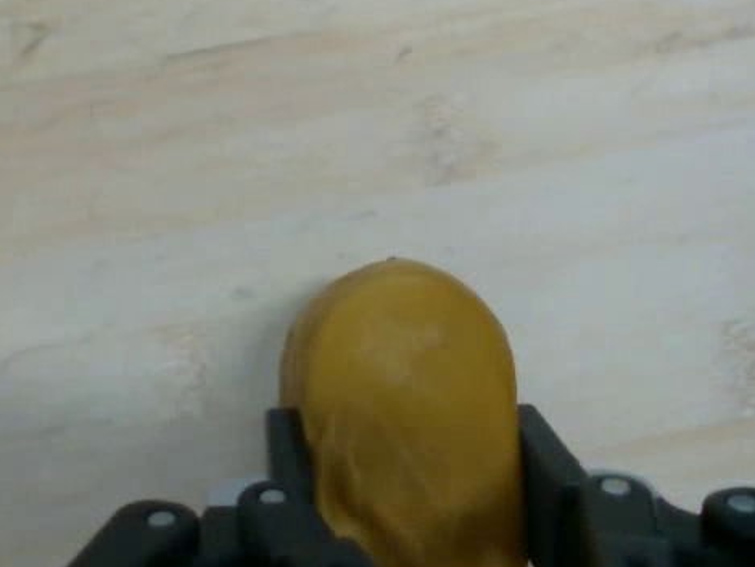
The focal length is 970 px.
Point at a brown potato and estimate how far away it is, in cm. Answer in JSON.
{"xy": [414, 413], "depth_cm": 17.5}
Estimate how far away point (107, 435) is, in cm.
23.9
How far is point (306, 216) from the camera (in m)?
0.249
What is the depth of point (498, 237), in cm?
24.6
